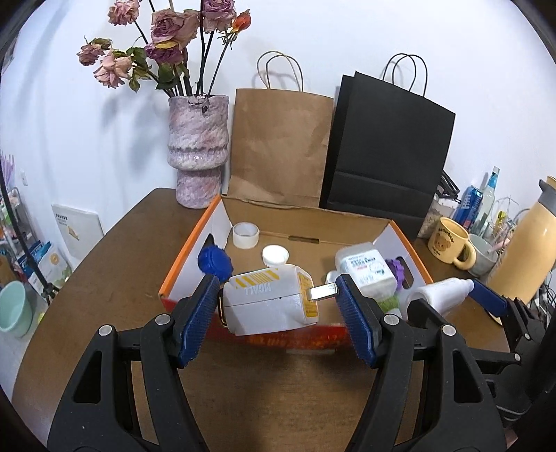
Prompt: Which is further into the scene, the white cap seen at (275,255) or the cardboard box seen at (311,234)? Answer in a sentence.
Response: The more distant is the cardboard box.

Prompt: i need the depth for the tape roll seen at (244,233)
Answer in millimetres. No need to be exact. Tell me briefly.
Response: Approximately 360 millimetres.

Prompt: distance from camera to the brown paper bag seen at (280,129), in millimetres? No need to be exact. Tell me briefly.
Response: Around 396 millimetres.

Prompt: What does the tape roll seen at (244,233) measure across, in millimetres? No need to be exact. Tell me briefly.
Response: Best guess: 43 millimetres.

